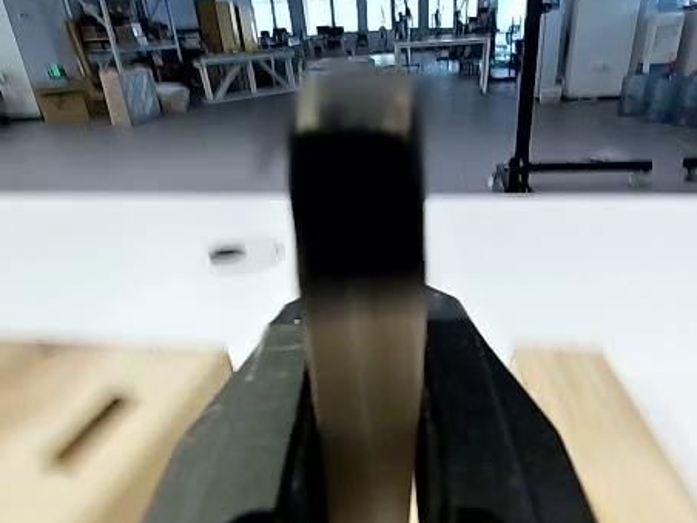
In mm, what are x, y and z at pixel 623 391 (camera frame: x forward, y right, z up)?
(165, 98, -46)

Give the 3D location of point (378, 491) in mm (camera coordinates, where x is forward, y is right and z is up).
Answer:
(65, 4, -32)

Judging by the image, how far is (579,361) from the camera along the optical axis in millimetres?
179

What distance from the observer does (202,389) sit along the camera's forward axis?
0.551 feet

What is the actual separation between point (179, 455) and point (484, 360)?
0.04 meters

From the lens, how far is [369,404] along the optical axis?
5.9cm

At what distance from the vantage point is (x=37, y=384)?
172 millimetres

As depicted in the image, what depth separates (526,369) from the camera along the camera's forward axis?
0.18m

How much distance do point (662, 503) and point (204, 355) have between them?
15.8 centimetres

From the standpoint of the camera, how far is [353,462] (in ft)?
0.20

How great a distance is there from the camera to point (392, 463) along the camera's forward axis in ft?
0.21

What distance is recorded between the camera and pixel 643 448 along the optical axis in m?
0.14

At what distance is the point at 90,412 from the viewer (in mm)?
158

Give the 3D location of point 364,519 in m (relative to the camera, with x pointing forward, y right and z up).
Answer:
(0.067, 0.002, -0.037)
